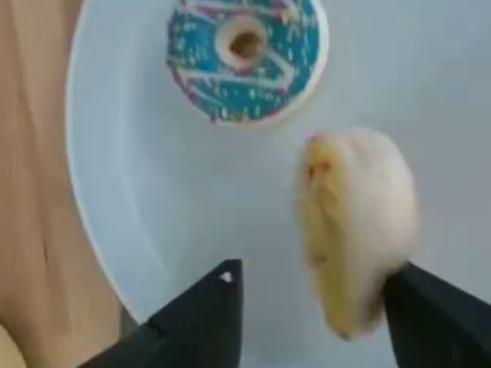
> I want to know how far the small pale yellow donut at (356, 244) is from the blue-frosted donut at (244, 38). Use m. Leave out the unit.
0.070
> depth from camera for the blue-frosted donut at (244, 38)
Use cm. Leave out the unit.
13.6
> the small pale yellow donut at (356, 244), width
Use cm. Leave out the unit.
2.7
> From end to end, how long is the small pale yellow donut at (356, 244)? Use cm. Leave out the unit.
4.5
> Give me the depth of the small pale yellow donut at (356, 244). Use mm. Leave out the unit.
101
